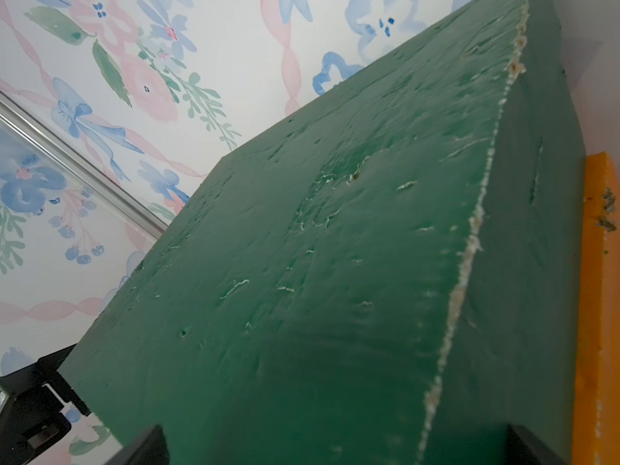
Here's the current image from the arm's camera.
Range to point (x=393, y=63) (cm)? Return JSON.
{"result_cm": 24.4}
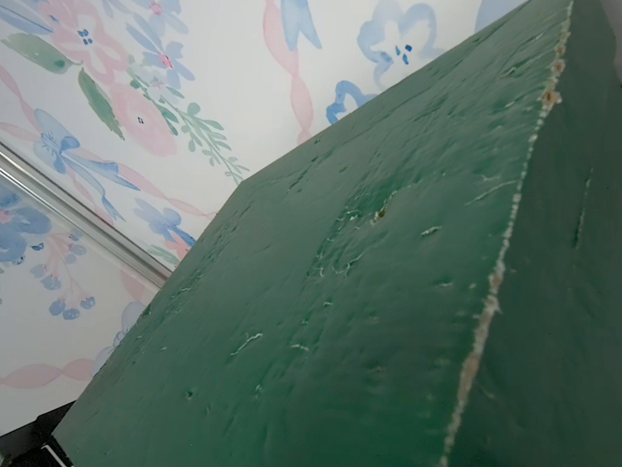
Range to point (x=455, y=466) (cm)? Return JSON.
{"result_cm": 8.0}
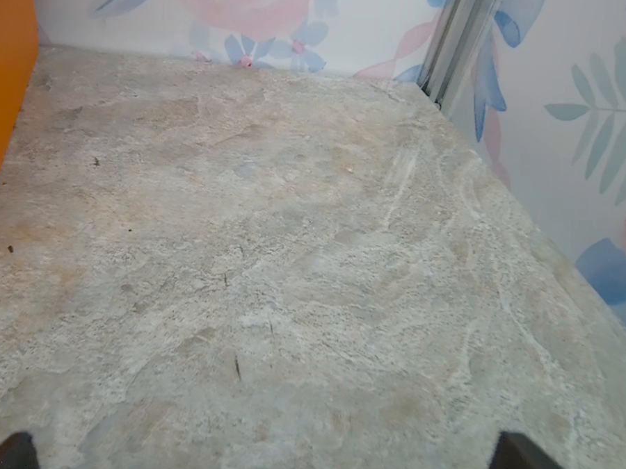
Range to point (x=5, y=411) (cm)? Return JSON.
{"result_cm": 17.6}
